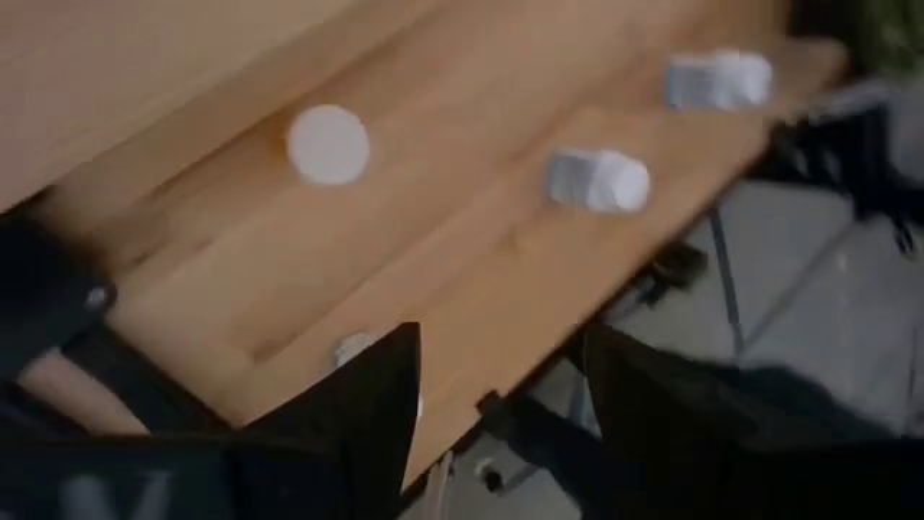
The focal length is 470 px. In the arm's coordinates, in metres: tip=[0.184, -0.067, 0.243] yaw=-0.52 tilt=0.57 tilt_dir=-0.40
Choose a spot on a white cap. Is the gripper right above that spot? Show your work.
White cap: at (328, 137)
Where the gripper would land: (280, 204)
Gap right in the picture: about 0.017 m
Gap up in the picture: about 0.044 m
Picture right, in the arm's axes = (cos(yaw), sin(yaw)) = (cos(-0.52), sin(-0.52)) = (0.868, -0.497)
Picture up, in the arm's axes = (-sin(yaw), cos(yaw)) = (0.497, 0.868)
Move = gap right * picture right + gap up * picture up = 0.017 * (0.868, -0.497) + 0.044 * (0.497, 0.868) = (0.037, 0.030) m
Target = tip + move = (0.184, -0.067) + (0.037, 0.030) = (0.221, -0.037) m
Distance to move = sqrt(0.037^2 + 0.030^2) = 0.048 m
Lined up (within 0.02 m)? 0.048 >= 0.02, so no
